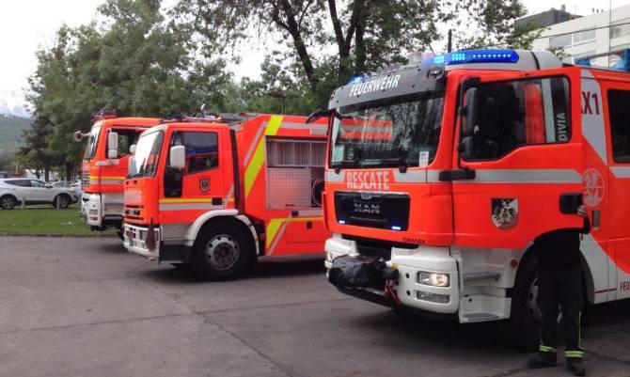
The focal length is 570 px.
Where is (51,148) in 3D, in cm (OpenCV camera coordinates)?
(-1323, -203, 2872)

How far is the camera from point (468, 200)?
17.4 feet

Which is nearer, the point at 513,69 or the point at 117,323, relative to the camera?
the point at 513,69

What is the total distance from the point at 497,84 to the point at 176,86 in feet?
64.0

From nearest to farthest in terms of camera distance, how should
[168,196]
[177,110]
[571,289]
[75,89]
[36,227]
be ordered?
[571,289] < [168,196] < [36,227] < [177,110] < [75,89]

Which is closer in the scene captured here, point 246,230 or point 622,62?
point 622,62

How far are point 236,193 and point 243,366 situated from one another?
15.7 feet

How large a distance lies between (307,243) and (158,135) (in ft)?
10.5

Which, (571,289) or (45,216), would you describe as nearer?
(571,289)

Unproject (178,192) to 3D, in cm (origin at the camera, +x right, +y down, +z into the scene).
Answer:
(-224, 6, 936)

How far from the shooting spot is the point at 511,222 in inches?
207

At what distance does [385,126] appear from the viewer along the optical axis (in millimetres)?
6051

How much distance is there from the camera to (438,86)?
17.9 feet

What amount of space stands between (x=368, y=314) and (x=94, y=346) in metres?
3.31

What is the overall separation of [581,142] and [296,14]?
1281cm

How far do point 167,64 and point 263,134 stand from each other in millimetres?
15612

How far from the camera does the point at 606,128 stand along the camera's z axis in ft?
19.0

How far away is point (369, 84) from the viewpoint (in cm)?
638

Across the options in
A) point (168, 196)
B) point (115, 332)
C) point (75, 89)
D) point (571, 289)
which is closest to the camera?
point (571, 289)

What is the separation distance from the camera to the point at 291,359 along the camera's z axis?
5.57 m

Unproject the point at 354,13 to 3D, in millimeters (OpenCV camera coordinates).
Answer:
(1054, -4725, 15461)

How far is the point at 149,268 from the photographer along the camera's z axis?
1132 centimetres

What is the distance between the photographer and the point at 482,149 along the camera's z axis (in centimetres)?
530
